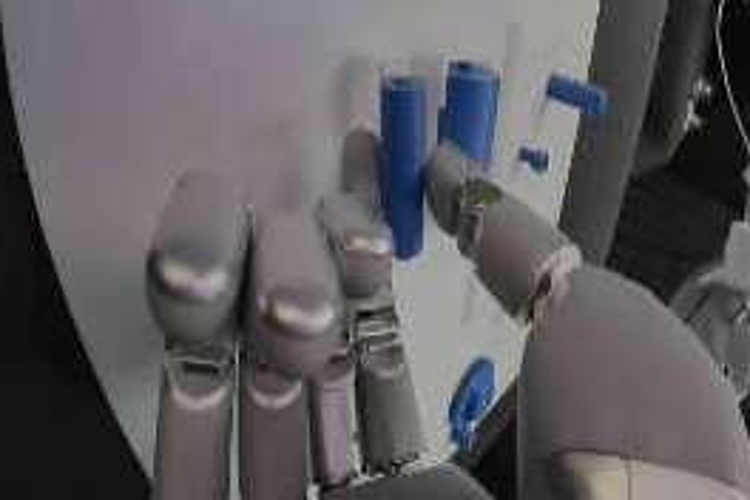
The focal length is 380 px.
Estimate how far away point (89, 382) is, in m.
0.097
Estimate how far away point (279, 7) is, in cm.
11.0
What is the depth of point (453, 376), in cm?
31.1
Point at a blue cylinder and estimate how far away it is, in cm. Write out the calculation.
Location: (473, 92)
Edge pixels: (442, 111), (496, 117)
Size in the image = √((496 - 442)² + (117 - 111)²) = 54 px
True size ≈ 2.4 cm
Depth = focal length · true size / size in the image = 380 · 2.4 / 54 = 16.9 cm
